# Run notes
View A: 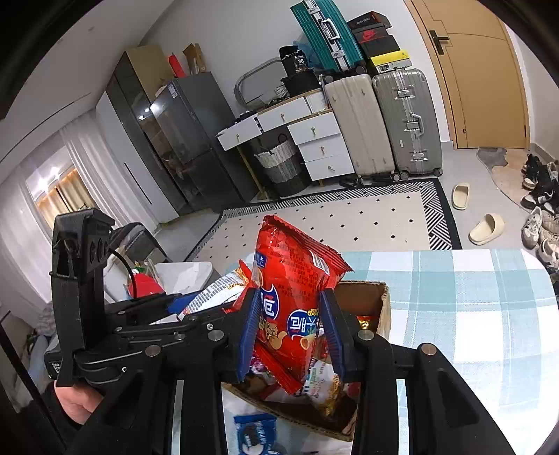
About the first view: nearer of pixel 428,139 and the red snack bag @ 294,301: red snack bag @ 294,301
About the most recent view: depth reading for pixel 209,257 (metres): 1.671
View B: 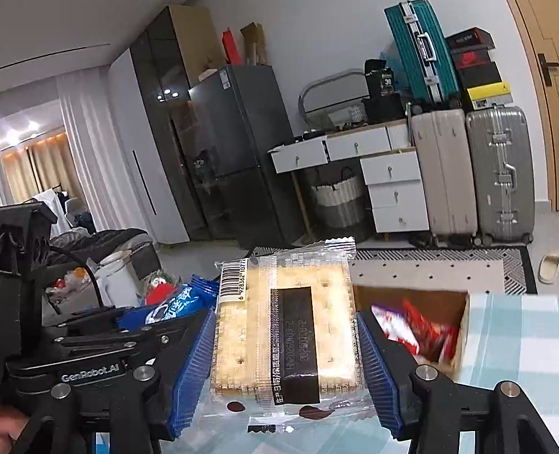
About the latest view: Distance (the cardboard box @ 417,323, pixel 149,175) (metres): 3.341
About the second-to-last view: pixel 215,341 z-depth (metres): 0.071
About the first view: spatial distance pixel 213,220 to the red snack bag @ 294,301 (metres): 2.306
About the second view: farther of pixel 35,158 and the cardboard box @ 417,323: pixel 35,158
